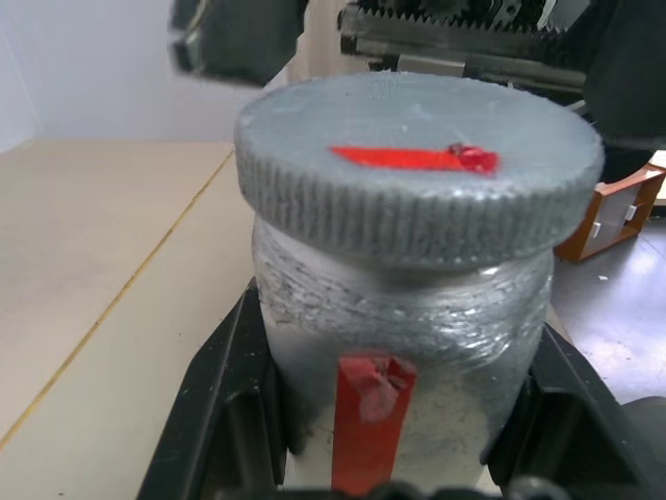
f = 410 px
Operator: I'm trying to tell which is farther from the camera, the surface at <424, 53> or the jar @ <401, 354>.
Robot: the surface at <424, 53>
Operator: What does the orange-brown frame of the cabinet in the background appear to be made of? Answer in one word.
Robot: Wood
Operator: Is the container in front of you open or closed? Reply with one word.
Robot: Closed
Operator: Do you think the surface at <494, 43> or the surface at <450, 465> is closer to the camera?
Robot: the surface at <450, 465>
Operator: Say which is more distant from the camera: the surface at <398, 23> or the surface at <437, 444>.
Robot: the surface at <398, 23>
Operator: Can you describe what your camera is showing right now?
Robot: A grey jar with a ridged screw lid and red tape marks is held between black supports beside a pale tabletop, with dark gripper parts above it and a wooden cabinet in the background.
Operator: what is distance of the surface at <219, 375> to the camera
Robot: 6.0 centimeters
